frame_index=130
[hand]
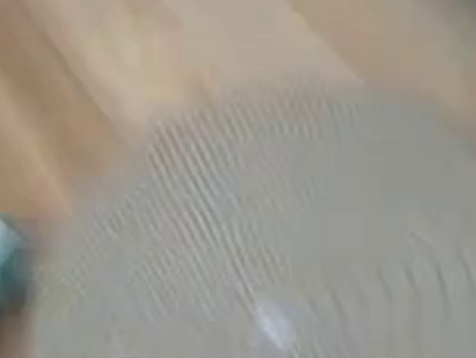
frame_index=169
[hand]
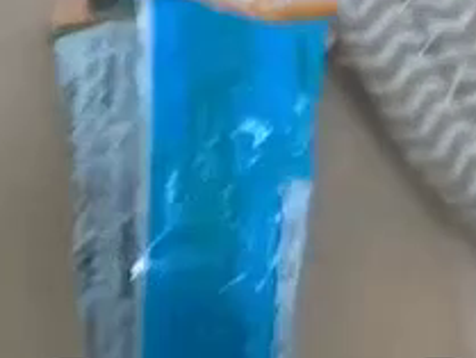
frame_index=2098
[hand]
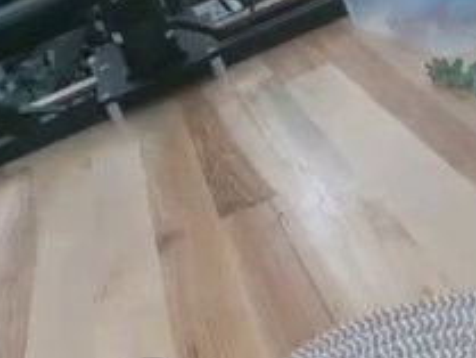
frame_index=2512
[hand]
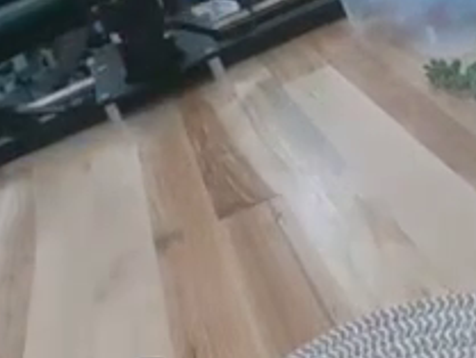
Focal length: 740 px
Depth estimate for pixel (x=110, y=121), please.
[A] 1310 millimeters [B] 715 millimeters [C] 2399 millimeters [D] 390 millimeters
B
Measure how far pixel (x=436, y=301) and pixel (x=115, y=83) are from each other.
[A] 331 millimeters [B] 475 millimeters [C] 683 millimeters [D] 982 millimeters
B
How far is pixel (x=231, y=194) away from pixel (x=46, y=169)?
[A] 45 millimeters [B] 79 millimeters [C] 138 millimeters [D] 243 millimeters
D
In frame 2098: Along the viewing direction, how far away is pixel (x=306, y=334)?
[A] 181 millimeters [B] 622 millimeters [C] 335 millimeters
C
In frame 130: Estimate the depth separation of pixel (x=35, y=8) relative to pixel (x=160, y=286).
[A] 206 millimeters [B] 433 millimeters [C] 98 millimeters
C
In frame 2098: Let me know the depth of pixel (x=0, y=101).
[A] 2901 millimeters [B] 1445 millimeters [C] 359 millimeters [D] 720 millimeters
D
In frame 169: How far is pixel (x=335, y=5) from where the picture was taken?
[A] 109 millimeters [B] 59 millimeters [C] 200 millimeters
A
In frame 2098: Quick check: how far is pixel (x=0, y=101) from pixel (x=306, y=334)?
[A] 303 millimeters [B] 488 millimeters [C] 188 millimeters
B
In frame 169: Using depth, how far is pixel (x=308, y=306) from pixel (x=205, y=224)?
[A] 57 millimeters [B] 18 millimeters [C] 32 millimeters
C
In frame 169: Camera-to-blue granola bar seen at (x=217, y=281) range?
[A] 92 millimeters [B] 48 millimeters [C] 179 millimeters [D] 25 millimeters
A
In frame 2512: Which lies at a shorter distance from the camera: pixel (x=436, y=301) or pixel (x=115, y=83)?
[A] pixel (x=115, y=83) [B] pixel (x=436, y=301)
B
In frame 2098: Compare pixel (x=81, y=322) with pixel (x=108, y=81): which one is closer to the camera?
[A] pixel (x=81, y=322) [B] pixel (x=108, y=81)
A
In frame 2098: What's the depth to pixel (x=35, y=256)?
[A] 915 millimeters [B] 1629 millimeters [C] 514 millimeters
C
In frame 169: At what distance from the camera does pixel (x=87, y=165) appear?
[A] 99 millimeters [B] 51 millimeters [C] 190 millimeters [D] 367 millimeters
A
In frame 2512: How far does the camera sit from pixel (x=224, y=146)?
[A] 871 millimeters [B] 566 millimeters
B
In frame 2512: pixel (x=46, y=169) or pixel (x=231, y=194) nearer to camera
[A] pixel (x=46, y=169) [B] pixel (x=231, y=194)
B
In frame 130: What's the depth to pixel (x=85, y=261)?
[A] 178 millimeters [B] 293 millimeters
B
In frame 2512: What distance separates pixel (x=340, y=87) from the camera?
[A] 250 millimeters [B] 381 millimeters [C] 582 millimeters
C
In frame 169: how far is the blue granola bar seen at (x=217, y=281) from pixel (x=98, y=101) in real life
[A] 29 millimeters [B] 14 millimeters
A
